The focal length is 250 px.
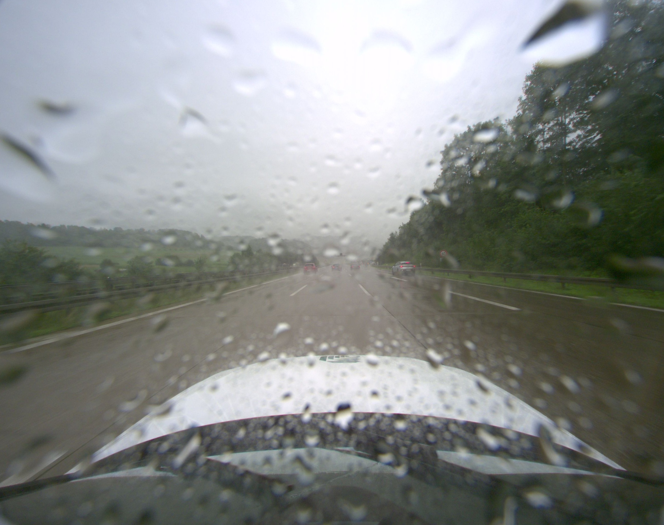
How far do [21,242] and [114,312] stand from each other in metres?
32.9

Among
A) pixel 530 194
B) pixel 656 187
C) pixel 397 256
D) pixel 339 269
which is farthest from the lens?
pixel 397 256

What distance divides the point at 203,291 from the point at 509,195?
102 ft

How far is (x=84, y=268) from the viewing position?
30796 millimetres

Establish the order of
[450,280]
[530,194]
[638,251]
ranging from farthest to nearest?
[530,194] → [450,280] → [638,251]

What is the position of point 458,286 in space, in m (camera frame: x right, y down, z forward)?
(12.04, 2.49, 24.55)

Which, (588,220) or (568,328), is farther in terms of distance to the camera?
(588,220)

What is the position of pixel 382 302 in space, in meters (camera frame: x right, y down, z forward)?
(1.80, 1.59, 9.68)

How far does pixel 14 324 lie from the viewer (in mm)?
5761

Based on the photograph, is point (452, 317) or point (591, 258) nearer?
point (452, 317)

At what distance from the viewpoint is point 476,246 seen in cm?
2736

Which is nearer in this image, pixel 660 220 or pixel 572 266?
pixel 660 220

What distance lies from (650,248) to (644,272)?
1269 millimetres

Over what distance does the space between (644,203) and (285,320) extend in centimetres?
1464

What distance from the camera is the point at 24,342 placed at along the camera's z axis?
5473mm

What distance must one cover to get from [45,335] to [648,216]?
1999 cm

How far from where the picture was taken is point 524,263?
1939 centimetres

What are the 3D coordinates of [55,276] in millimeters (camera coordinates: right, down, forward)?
(-32632, 1733, 28891)

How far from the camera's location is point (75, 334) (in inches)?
253

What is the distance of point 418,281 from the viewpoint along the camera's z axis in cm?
2591

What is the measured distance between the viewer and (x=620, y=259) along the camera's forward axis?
530 inches

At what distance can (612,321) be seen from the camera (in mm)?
5931

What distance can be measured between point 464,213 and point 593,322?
4150 centimetres
